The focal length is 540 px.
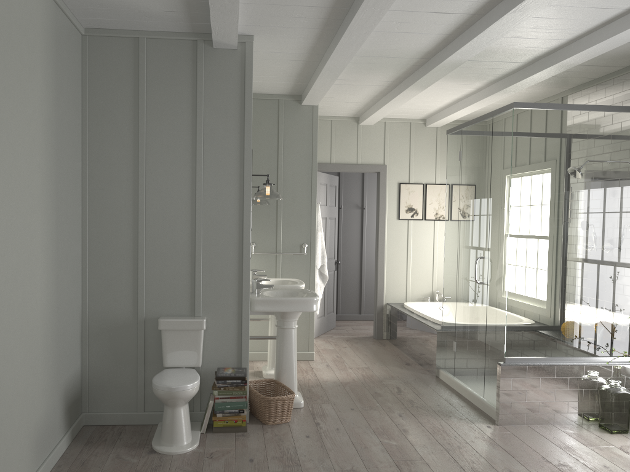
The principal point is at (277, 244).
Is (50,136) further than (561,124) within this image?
No

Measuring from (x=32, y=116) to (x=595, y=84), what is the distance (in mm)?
4626

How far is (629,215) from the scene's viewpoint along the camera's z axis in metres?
4.04

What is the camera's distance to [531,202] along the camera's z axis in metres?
3.97

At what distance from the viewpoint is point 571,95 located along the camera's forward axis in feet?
17.0

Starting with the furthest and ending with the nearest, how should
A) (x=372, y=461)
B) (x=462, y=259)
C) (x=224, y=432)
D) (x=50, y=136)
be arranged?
(x=462, y=259), (x=224, y=432), (x=372, y=461), (x=50, y=136)

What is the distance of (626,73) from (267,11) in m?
3.12

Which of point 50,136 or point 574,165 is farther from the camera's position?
point 574,165

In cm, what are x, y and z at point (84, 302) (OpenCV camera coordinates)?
(-135, 41, 382)

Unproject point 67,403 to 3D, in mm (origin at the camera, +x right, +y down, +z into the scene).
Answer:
(-1354, 1027, 3510)

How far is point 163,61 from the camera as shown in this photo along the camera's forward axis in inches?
150

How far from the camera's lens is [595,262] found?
4035 millimetres

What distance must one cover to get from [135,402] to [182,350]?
0.54 metres

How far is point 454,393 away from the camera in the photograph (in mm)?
4726

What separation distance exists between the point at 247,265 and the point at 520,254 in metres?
2.00

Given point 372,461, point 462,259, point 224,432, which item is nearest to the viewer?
point 372,461

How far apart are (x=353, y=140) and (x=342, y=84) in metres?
1.63

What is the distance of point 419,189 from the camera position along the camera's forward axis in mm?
6826

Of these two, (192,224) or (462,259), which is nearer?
(192,224)

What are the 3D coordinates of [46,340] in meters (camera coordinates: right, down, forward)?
(-1.31, 0.55, 3.10)

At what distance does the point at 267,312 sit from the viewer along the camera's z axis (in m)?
4.32

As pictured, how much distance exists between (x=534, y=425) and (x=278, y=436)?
1.90m

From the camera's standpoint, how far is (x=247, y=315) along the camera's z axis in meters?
3.92
